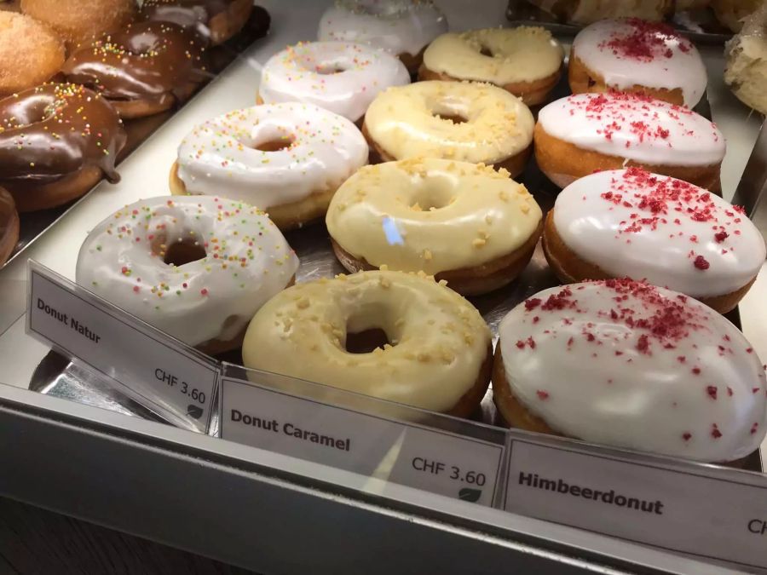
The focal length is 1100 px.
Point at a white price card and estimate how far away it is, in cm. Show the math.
Location: (360, 441)
Endpoints: (222, 405), (498, 477)
Span in the image = √((498 − 222)² + (477 − 405)²) = 285 px
True span ≈ 9.8 cm
Distance = focal length × true span ÷ span in the image = 1100 × 9.8 ÷ 285 = 37.8 cm
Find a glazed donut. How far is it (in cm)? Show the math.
Location: (392, 368)
Endpoints: (250, 322), (491, 356)
Span in the image = √((491 − 250)² + (356 − 322)²) = 243 px
True span ≈ 9.8 cm
Distance = focal length × true span ÷ span in the image = 1100 × 9.8 ÷ 243 = 44.4 cm
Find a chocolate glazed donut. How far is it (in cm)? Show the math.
Location: (140, 66)
Endpoints: (65, 73), (203, 61)
Span in the image = √((203 − 65)² + (73 − 61)²) = 139 px
True span ≈ 7.8 cm
Distance = focal length × true span ÷ span in the image = 1100 × 7.8 ÷ 139 = 61.7 cm
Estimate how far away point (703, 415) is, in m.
0.395
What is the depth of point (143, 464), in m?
0.393
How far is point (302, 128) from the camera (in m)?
0.563
